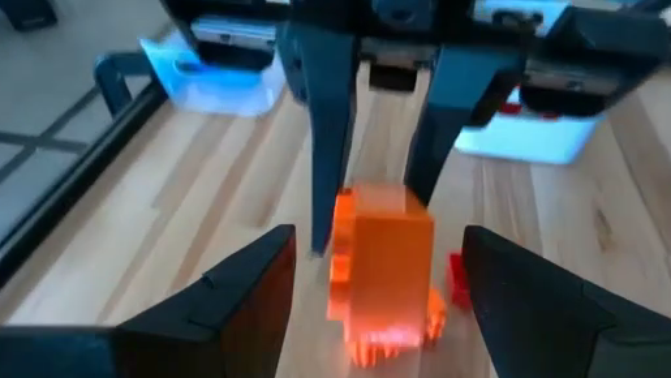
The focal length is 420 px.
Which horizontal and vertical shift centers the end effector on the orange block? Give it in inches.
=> 0.0 left, 0.4 down
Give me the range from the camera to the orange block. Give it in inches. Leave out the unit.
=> 4.0
